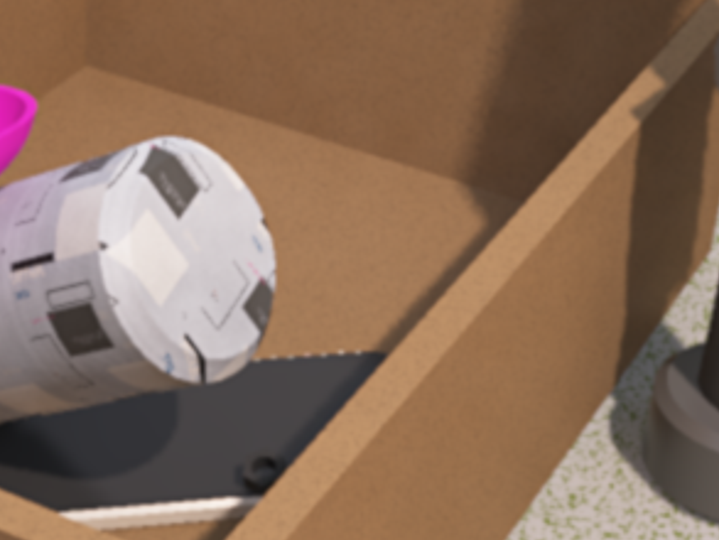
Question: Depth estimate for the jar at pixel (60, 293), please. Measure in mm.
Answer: 573 mm

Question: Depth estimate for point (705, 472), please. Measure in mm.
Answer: 668 mm

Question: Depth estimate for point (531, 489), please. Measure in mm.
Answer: 670 mm

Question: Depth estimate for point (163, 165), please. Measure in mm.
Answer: 579 mm

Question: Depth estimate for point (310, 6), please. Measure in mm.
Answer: 836 mm

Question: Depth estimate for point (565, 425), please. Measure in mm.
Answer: 686 mm

